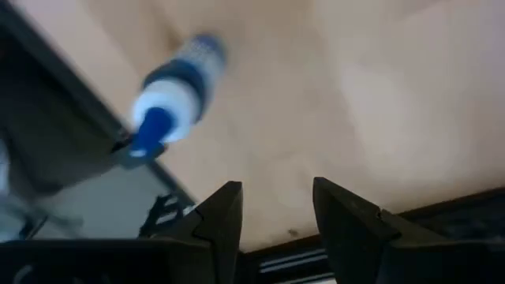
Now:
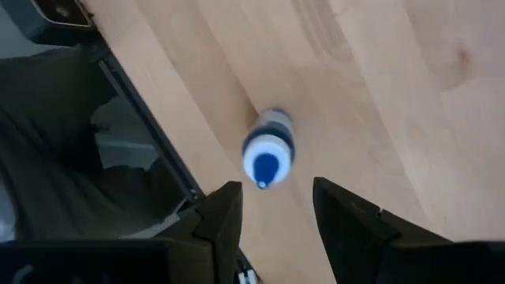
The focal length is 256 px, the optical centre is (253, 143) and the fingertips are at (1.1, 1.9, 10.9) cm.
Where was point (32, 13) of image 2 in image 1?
out of view
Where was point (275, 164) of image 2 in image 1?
[168, 122]
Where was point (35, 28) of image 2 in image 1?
out of view
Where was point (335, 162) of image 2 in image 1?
[270, 92]
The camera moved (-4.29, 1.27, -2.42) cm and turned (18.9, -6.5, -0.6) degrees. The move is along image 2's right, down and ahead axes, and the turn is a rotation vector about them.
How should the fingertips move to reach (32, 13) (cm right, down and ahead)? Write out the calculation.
Same point in image 1: out of view, so can't triangulate
Estimated depth ≈ 17.9 cm
Right of the camera ≈ -15.6 cm
Down from the camera ≈ -9.2 cm
From the fingertips = (right, down, depth) − fingertips = (-15.6, -9.2, 17.9) − (1.1, 1.9, 10.9) = (-16.7, -11.1, 7.0) cm
Would the fingertips close on that exact spot? no
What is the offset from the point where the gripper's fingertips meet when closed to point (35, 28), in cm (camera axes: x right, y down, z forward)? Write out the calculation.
Same point in image 1: out of view, so can't triangulate
Estimated depth ≈ 18.2 cm
Right of the camera ≈ -15.7 cm
Down from the camera ≈ -8.2 cm
From the fingertips = (right, down, depth) − fingertips = (-15.7, -8.2, 18.2) − (1.1, 1.9, 10.9) = (-16.8, -10.1, 7.3) cm
Would the fingertips close on that exact spot? no
